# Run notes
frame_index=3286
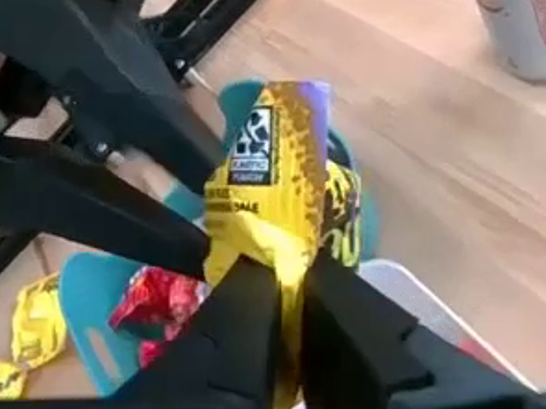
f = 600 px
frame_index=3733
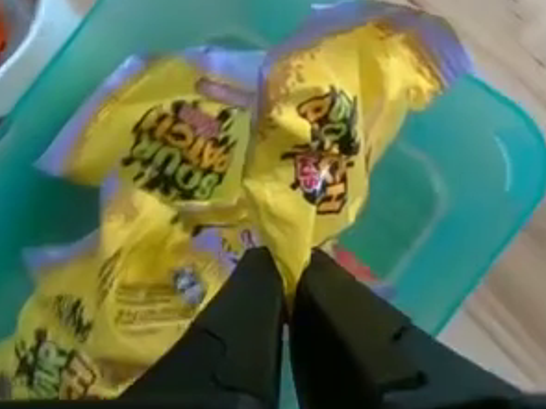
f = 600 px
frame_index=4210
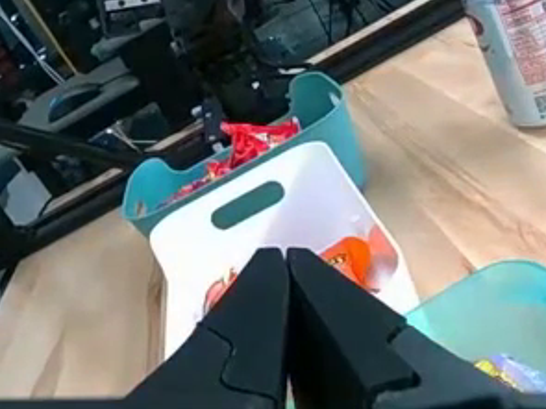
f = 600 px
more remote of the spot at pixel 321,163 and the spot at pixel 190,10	The spot at pixel 190,10
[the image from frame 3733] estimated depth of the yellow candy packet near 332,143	4.2 in
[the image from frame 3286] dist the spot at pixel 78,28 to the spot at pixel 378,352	3.6 in
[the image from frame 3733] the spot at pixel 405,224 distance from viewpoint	8.6 in
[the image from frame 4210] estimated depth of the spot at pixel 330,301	3.3 in
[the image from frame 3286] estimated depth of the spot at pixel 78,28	4.8 in
